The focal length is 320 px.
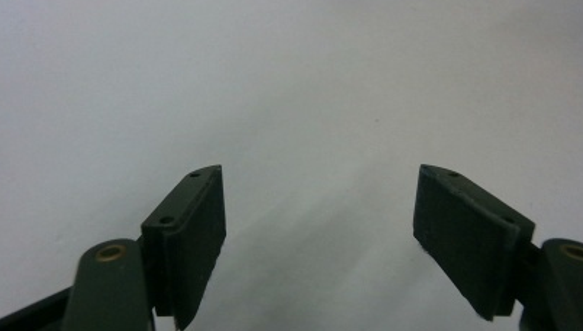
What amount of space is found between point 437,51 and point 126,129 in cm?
17.0

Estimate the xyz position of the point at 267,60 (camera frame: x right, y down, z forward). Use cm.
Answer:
(-1.3, -5.7, 17.2)

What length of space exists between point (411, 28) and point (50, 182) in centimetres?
20.3

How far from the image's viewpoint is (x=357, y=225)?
12.9 centimetres

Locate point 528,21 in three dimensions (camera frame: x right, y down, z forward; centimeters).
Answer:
(14.8, -9.0, 19.3)

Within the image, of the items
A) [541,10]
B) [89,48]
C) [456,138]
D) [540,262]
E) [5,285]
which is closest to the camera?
[540,262]

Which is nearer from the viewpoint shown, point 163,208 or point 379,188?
point 163,208

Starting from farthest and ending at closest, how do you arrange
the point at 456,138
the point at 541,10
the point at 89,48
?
the point at 541,10, the point at 89,48, the point at 456,138

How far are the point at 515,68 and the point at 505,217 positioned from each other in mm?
148

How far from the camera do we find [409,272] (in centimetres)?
12.0

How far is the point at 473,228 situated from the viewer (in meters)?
0.07

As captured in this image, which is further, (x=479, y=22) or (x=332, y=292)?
(x=479, y=22)

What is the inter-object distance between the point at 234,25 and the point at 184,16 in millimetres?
31

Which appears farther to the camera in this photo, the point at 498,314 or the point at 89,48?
the point at 89,48

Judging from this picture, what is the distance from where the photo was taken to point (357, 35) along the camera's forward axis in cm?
18.3

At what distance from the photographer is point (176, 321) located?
0.231ft

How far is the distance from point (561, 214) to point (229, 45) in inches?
7.07

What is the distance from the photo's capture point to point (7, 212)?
128 mm

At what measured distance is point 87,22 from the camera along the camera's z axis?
0.18 m

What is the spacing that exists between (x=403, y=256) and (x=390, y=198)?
25mm

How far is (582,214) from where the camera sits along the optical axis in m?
0.13

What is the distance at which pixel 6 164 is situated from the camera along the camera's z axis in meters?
0.14

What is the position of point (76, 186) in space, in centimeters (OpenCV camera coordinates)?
(-9.2, 0.9, 13.4)
